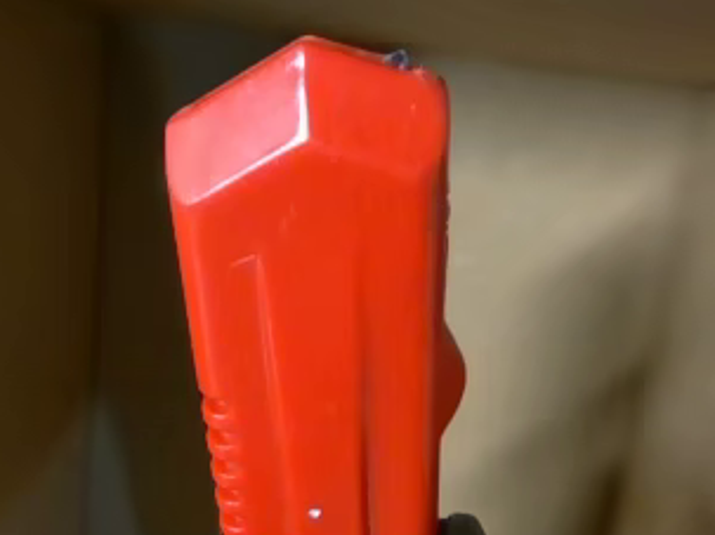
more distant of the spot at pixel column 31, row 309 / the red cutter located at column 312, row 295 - The spot at pixel column 31, row 309
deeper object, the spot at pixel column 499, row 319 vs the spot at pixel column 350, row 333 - The spot at pixel column 499, row 319
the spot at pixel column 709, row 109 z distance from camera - 16.8 cm
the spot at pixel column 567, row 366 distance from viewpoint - 17.7 cm
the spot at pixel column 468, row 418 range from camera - 18.0 cm
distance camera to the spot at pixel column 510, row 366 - 17.8 cm
